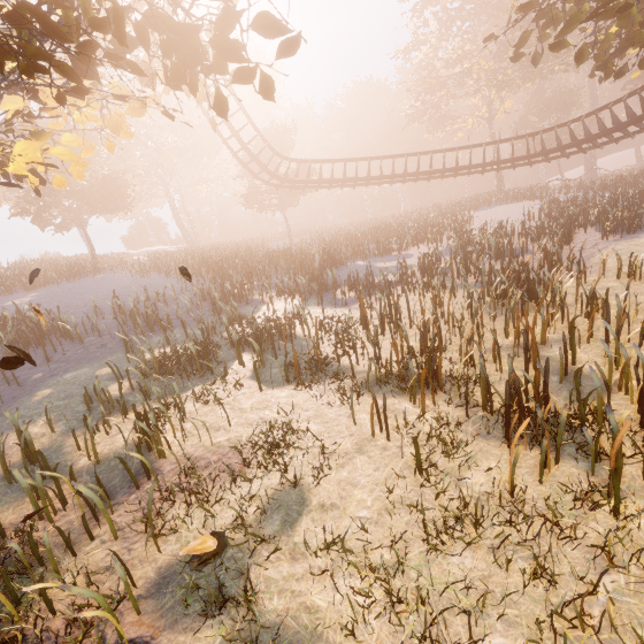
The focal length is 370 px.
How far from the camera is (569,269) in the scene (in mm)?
12734

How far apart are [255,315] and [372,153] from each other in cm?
7316

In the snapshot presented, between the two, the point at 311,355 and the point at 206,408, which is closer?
the point at 206,408

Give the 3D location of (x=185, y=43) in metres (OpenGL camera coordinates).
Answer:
(-1.70, 3.48, -4.52)

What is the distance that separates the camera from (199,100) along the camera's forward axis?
6.32 metres

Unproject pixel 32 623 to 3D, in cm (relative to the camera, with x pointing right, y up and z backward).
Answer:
(-343, -357, -439)

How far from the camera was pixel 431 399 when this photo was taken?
24.8ft

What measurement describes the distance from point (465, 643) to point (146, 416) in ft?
21.6

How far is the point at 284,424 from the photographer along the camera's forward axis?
7572 millimetres

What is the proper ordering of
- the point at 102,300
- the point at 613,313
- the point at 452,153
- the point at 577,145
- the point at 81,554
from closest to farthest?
the point at 81,554, the point at 613,313, the point at 102,300, the point at 577,145, the point at 452,153

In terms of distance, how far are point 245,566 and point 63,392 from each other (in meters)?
8.31

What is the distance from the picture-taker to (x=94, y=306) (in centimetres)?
1701

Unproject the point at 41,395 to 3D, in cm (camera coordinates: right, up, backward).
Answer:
(-776, -202, -1018)

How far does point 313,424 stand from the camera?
7.42 m

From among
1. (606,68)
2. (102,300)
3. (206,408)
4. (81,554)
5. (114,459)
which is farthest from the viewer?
(102,300)

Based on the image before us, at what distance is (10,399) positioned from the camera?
33.2 feet

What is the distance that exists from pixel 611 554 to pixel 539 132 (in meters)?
27.0

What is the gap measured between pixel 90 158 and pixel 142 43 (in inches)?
1366

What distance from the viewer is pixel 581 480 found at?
4900mm

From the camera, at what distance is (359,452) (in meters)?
6.44

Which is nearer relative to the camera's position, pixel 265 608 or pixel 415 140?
pixel 265 608

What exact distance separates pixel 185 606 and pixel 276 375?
573 cm

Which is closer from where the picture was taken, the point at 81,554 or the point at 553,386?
the point at 81,554
